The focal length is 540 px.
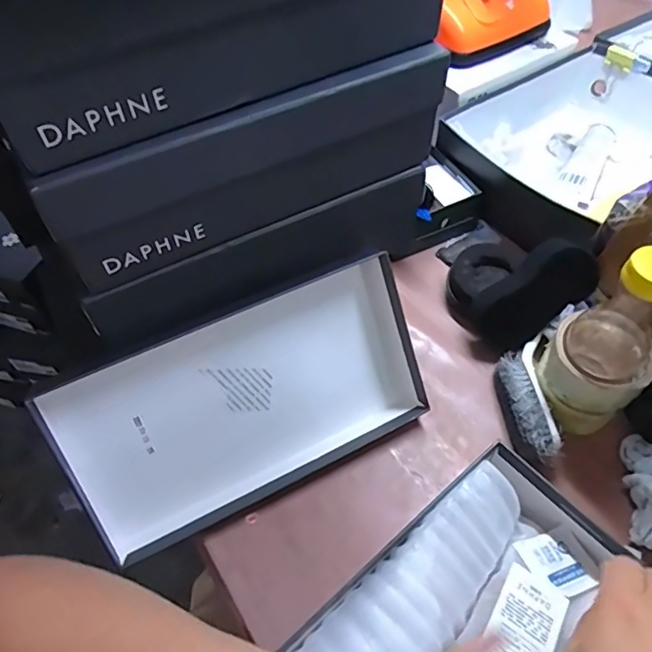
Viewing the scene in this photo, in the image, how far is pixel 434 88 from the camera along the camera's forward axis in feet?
1.34

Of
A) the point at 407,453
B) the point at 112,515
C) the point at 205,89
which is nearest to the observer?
the point at 205,89

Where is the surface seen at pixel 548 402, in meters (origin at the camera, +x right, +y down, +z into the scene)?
(0.203, 0.070, 0.490)

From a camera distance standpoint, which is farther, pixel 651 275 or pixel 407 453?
pixel 407 453

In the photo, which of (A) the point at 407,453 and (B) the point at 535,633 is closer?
(B) the point at 535,633

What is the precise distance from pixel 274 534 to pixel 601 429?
1.062ft

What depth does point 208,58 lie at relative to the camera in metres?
0.31

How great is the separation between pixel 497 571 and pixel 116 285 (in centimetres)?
33.7

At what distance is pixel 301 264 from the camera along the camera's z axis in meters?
0.47

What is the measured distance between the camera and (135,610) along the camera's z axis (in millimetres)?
305

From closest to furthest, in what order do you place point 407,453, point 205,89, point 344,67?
point 205,89 < point 344,67 < point 407,453

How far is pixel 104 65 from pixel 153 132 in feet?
0.16

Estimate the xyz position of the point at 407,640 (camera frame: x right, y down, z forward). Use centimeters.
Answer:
(5.2, 20.0, 34.1)

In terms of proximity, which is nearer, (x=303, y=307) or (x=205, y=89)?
(x=205, y=89)

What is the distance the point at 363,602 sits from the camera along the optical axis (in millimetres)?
351

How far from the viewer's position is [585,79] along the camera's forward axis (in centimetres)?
79.5

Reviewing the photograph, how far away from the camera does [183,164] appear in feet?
1.10

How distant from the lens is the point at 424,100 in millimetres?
412

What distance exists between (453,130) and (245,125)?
413 mm

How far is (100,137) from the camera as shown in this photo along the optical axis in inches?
12.20

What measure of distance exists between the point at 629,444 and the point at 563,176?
37.7cm

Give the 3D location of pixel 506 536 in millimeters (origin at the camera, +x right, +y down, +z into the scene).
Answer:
(133, 155, 394)

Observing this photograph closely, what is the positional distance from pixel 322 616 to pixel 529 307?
342mm
